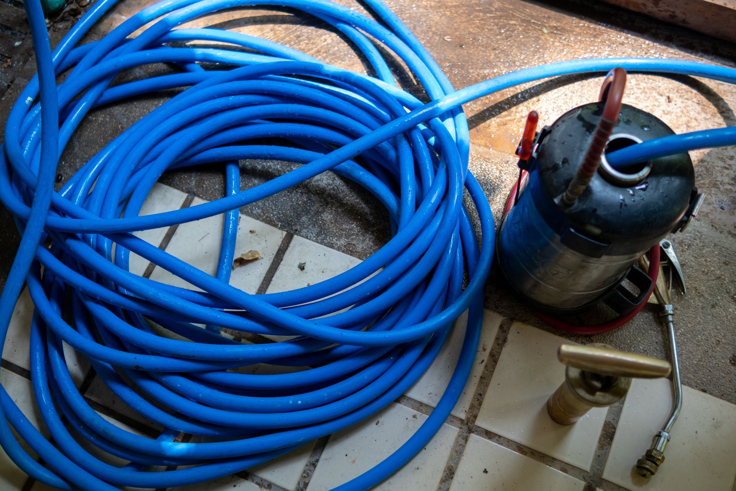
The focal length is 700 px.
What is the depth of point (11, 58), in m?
1.035
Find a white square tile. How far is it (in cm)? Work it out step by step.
Position in the image: (531, 396)
Edges: (506, 340), (586, 470)
Apparent size = √((586 - 506)² + (470 - 340)²) = 153 px
Actual size ≈ 18.0 cm
Distance = focal length × actual size / apparent size = 700 × 18.0 / 153 = 82.4 cm
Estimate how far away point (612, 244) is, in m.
0.663
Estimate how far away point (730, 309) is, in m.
0.858
